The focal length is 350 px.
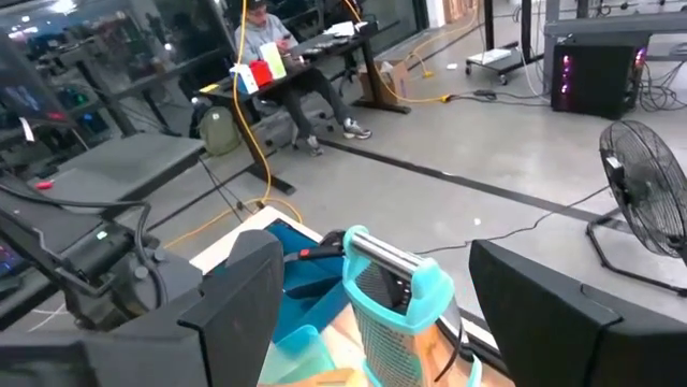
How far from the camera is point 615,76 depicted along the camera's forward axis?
7.485 feet

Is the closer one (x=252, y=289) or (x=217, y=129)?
(x=252, y=289)

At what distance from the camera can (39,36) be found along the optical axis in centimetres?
295.9

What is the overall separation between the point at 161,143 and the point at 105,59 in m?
2.849

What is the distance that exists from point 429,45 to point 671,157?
419.6cm

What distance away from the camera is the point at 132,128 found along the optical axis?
140.8cm

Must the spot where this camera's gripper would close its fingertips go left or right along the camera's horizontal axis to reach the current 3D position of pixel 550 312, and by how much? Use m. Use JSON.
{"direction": "right", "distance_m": 0.030}

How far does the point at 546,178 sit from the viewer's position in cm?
206.6

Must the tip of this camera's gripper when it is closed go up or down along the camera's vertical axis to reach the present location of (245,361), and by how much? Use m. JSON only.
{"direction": "down", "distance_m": 0.018}

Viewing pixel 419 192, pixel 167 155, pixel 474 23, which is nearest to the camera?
pixel 167 155

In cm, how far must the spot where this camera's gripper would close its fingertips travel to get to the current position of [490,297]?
3.3

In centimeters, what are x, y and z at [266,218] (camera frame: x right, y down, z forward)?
(-22.3, 6.7, 92.5)

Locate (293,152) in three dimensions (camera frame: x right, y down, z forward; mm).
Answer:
(-530, -386, 3248)

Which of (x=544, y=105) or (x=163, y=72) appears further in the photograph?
(x=163, y=72)

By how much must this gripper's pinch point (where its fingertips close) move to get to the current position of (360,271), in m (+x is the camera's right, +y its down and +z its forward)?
(0.001, 0.074, 0.304)

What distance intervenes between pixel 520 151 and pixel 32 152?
4260 mm

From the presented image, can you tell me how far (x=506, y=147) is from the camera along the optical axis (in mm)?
2444

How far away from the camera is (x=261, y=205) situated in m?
2.589

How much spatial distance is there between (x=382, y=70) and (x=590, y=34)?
1.714m

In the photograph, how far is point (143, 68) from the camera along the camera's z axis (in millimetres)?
3427

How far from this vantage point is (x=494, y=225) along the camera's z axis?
6.141 feet

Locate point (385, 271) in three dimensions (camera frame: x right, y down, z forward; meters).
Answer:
(0.046, 0.101, 0.449)

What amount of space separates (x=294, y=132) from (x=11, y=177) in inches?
116.16

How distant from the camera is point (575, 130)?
239.8cm

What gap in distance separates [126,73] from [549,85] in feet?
12.705

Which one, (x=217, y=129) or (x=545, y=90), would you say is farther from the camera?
(x=217, y=129)

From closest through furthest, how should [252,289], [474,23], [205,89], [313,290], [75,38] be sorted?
1. [252,289]
2. [313,290]
3. [205,89]
4. [75,38]
5. [474,23]
